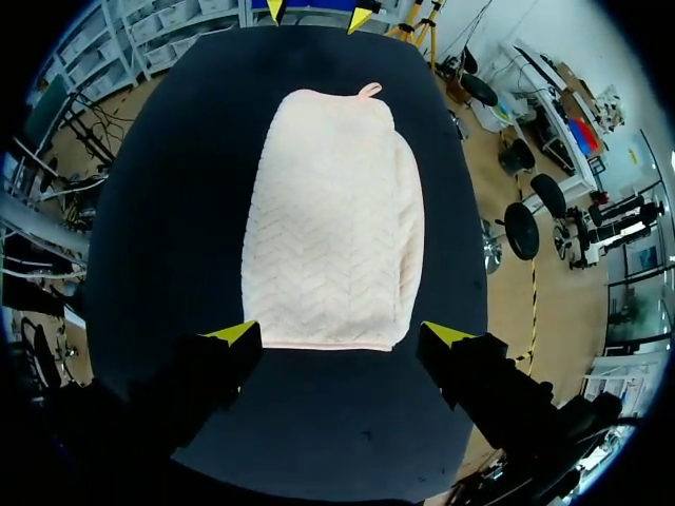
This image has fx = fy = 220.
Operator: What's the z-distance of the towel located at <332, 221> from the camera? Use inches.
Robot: 10.1
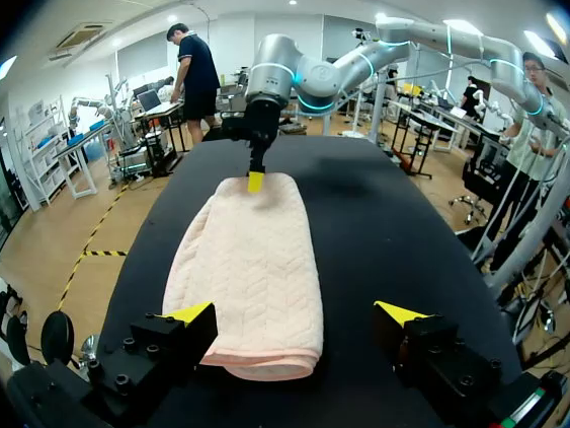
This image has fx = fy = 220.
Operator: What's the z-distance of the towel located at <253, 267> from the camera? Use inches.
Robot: 11.3
